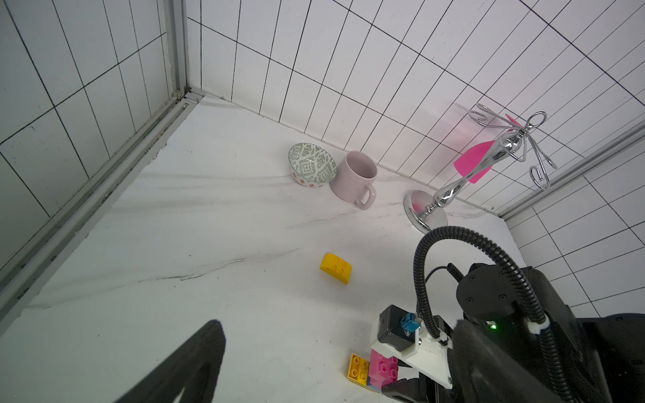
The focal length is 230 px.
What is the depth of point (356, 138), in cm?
66.9
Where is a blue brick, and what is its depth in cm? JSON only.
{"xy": [375, 388], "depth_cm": 32.4}
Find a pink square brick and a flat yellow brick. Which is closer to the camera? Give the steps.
Pink square brick: at (383, 370), depth ≈ 30.0 cm
Flat yellow brick: at (358, 370), depth ≈ 35.3 cm
Comparison: 30.0 < 35.3
Closer: pink square brick
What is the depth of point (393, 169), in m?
0.741
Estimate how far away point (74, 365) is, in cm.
25.0
